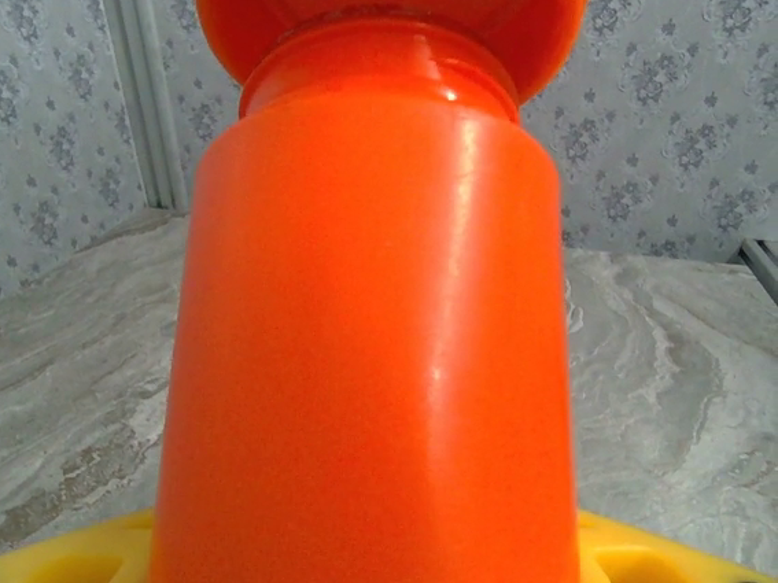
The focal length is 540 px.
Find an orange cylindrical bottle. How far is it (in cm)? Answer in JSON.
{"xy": [368, 482], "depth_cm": 4.8}
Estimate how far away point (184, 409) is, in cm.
5.8
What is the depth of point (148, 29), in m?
0.646
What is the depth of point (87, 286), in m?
0.531
